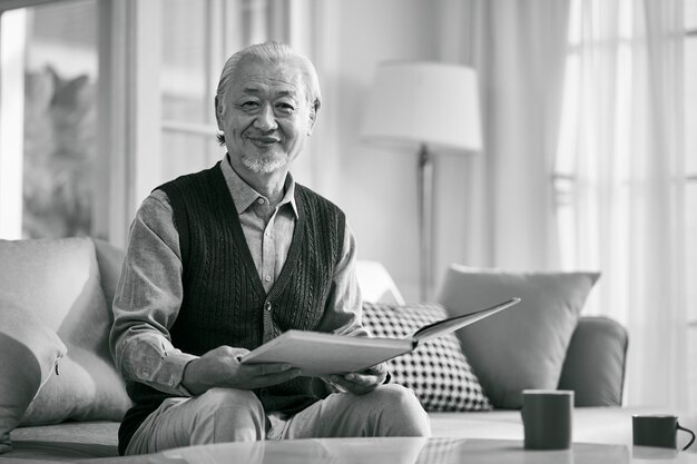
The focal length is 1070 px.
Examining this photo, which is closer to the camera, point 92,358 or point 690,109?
point 92,358

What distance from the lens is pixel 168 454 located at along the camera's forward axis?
1481 millimetres

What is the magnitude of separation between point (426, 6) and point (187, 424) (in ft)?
11.4

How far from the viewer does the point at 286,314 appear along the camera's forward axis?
2064mm

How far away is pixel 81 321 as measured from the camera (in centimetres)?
250

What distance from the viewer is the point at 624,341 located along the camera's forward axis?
3.21 metres

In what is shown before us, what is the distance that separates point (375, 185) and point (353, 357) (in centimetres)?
295

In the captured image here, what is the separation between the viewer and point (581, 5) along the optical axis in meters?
4.37

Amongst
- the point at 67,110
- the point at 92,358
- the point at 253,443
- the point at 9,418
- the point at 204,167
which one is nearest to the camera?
the point at 253,443

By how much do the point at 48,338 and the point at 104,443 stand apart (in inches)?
10.1

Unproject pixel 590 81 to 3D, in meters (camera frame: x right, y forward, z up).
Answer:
(0.98, 4.33, 0.61)

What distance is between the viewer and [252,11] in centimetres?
407

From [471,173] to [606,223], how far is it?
67 cm

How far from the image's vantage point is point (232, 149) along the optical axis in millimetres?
2127

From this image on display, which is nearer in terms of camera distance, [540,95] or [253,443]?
[253,443]

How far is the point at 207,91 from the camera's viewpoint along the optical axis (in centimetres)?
377

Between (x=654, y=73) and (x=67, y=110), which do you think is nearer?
(x=654, y=73)

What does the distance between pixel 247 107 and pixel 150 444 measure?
679 mm

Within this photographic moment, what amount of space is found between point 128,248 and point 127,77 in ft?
5.38

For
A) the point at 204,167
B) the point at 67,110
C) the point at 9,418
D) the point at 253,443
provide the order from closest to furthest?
the point at 253,443 < the point at 9,418 < the point at 204,167 < the point at 67,110

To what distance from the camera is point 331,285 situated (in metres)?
2.19

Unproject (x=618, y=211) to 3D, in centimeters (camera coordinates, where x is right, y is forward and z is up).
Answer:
(107, 425, 8)

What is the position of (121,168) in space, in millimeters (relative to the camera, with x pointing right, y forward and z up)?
(-732, 3461, 205)
